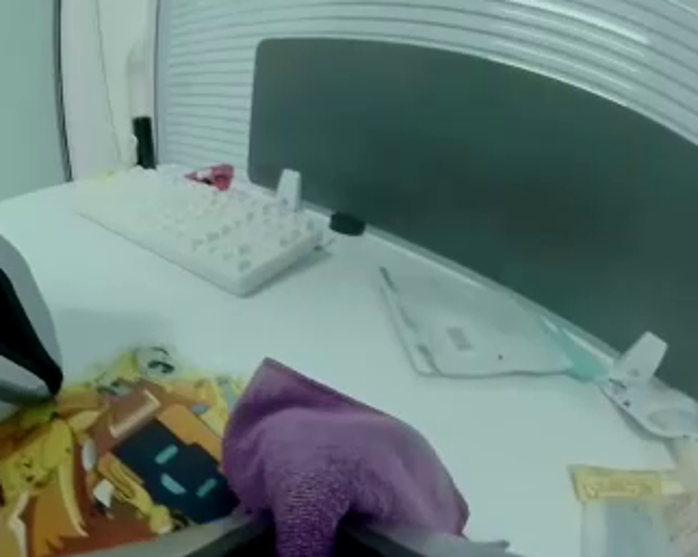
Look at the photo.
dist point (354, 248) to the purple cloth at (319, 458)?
354 millimetres.
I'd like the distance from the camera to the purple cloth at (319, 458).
101 millimetres.
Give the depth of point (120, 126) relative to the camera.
1569 millimetres.
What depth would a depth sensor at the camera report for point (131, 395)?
164 millimetres.
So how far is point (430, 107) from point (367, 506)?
428 millimetres.
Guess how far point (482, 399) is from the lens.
235 millimetres.
